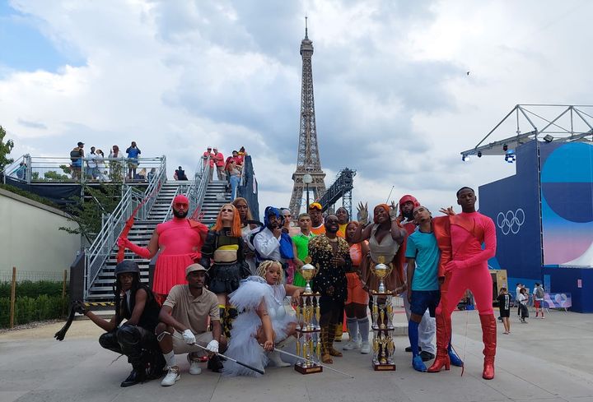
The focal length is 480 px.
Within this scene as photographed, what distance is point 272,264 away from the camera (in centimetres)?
498

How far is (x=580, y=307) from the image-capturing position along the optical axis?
15.8 meters

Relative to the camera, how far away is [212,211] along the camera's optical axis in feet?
51.3

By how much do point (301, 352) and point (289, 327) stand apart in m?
0.28

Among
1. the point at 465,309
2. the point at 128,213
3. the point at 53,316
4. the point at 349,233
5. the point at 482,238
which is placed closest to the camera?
the point at 482,238

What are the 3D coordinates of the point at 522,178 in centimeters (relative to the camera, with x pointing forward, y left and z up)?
(1892, -898, 88)

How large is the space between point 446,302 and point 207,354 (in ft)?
8.13

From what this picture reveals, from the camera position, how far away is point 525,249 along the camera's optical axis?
60.6ft

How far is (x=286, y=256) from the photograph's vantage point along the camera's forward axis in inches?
209

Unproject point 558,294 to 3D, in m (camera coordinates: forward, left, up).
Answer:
(16.17, -8.90, -3.19)

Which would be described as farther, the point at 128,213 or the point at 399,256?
the point at 128,213

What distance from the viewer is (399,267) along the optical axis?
562 cm

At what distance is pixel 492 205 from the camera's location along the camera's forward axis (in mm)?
21203

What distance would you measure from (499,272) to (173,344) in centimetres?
1515

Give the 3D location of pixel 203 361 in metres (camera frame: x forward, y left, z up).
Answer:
(4.71, 0.92, -1.59)

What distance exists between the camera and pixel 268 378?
469 cm

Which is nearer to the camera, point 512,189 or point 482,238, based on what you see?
point 482,238

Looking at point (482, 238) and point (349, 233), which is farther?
point (349, 233)

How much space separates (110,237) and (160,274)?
814 centimetres

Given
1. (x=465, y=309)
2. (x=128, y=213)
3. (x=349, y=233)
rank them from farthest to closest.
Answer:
(x=465, y=309) > (x=128, y=213) > (x=349, y=233)

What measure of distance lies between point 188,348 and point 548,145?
17.7 meters

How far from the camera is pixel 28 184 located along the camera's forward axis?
18.1 metres

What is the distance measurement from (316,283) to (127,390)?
7.22 feet
